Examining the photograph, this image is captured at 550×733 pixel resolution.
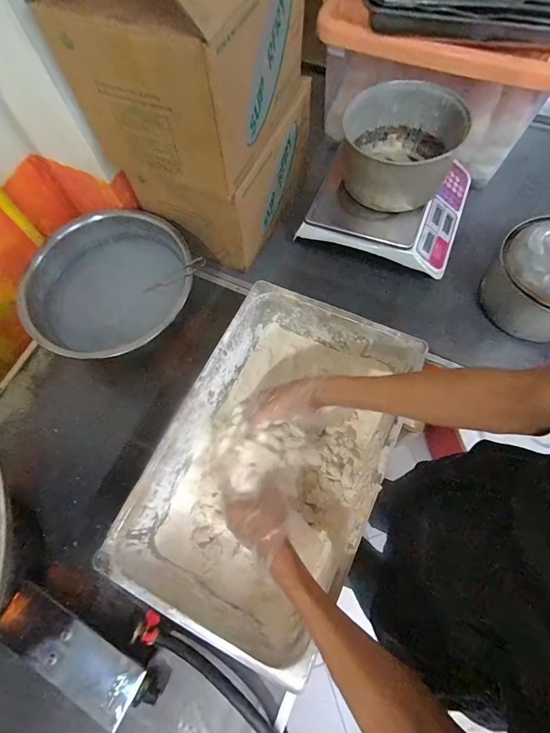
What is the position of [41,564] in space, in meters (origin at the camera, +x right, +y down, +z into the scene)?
(-0.397, 0.338, 0.604)

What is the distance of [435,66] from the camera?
27.24 inches

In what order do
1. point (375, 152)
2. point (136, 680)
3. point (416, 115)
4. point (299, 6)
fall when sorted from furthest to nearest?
point (375, 152), point (416, 115), point (299, 6), point (136, 680)

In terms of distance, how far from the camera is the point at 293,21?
0.576m

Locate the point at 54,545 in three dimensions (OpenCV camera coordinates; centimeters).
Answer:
(-39.2, 31.7, 62.9)

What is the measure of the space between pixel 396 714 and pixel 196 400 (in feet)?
1.445

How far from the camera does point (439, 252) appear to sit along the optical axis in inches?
30.15

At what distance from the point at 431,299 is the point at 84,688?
3.104 feet

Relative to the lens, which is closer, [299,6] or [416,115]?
[299,6]

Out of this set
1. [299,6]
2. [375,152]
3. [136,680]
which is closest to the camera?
[136,680]

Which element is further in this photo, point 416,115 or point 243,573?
point 416,115

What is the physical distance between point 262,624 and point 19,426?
583mm

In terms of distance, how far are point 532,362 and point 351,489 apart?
1.587ft

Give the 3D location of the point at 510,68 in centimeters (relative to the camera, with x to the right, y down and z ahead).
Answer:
(44.1, -56.0, 66.6)

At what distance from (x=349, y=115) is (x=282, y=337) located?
51.0cm

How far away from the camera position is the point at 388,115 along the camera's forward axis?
75.3 centimetres

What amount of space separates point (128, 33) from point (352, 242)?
0.497m

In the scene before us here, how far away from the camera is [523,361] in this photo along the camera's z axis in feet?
2.440

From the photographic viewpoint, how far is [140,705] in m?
0.550

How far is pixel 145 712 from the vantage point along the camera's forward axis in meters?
0.552

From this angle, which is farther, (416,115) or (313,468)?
(416,115)

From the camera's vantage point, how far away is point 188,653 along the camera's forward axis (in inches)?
22.02

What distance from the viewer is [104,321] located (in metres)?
0.787
